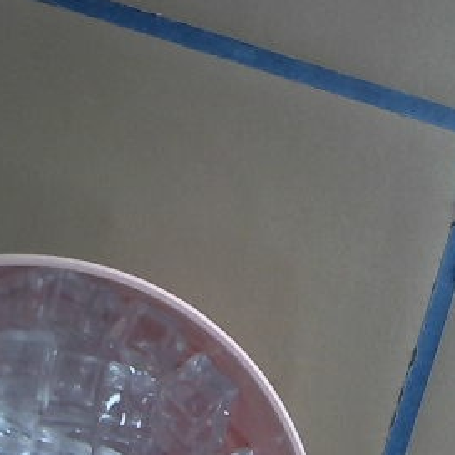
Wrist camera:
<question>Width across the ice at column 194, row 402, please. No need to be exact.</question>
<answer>3 cm</answer>
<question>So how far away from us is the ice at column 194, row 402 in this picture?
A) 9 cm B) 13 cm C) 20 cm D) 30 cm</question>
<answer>D</answer>
